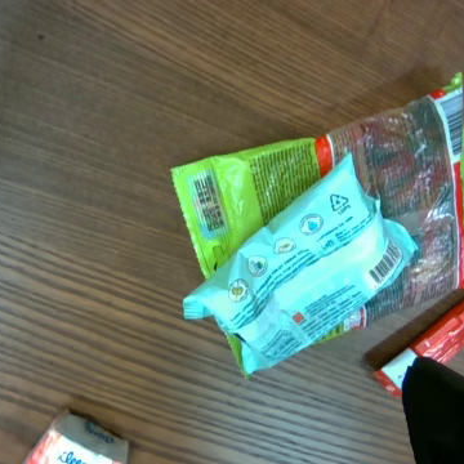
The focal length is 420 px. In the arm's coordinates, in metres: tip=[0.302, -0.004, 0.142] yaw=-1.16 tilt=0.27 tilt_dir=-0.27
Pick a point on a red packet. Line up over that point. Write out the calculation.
Red packet: at (438, 343)
Spot straight below the gripper: (151, 224)
Offset right in the image ≈ 0.197 m
Offset up in the image ≈ -0.087 m
Image right, in the arm's axes = (cos(yaw), sin(yaw)) = (cos(-1.16), sin(-1.16)) = (0.399, -0.917)
Image up, in the arm's axes = (-sin(yaw), cos(yaw)) = (0.917, 0.399)
Move = offset right · image right + offset up · image up = 0.197 · (0.399, -0.917) + (-0.087) · (0.917, 0.399) = (-0.001, -0.215) m
Goal = tip + move = (0.302, -0.004) + (-0.001, -0.215) = (0.301, -0.219) m
Distance to move = √((-0.001)² + (-0.215)²) = 0.215 m
Lined up already (within 0.02 m)? 0.215 ≥ 0.02, so no
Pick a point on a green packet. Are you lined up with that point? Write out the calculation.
Green packet: at (236, 187)
Spot straight below the gripper: (151, 224)
Offset right in the image ≈ 0.046 m
Offset up in the image ≈ 0.023 m
Image right, in the arm's axes = (cos(yaw), sin(yaw)) = (cos(-1.16), sin(-1.16)) = (0.399, -0.917)
Image up, in the arm's axes = (-sin(yaw), cos(yaw)) = (0.917, 0.399)
Move = offset right · image right + offset up · image up = 0.046 · (0.399, -0.917) + 0.023 · (0.917, 0.399) = (0.039, -0.033) m
Goal = tip + move = (0.302, -0.004) + (0.039, -0.033) = (0.341, -0.037) m
Distance to move = √(0.039² + (-0.033)²) = 0.051 m
Lined up (within 0.02 m)? 0.051 ≥ 0.02, so no
